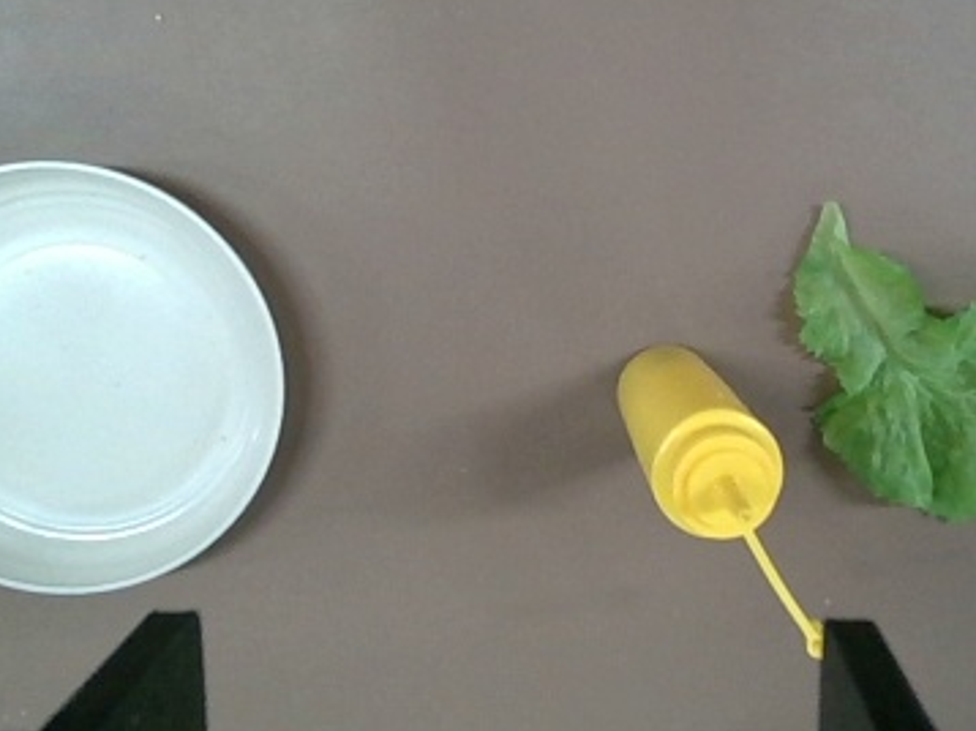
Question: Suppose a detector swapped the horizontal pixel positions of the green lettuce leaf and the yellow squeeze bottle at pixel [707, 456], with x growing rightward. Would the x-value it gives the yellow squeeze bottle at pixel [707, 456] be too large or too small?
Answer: Too large.

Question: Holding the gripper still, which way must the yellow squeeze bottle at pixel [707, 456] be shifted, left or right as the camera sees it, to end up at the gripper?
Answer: Left.

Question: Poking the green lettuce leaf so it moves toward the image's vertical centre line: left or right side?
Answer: Right.

